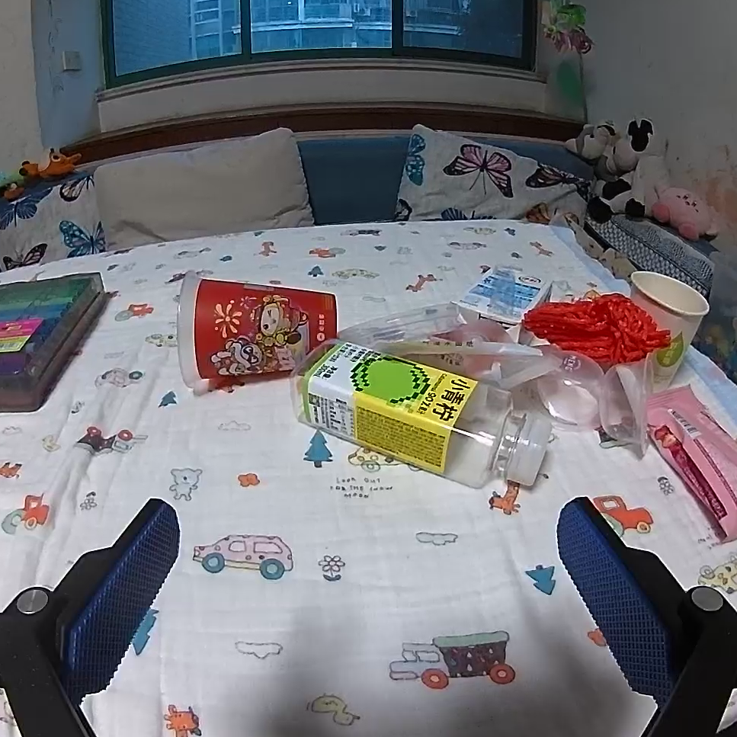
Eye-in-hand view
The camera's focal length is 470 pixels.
### Which one is closer to the lens, the white cloth seen at (405, 559) or the red cartoon-printed cup seen at (235, 328), in this image? Answer in a sentence.
The white cloth is nearer the lens.

### In this image, is the bottle seen at (451, 424) narrower than 100mm?
Yes.

### Longest visible extent of the bottle seen at (451, 424) (millimeters)? Answer in a sentence.
My estimate is 157mm.

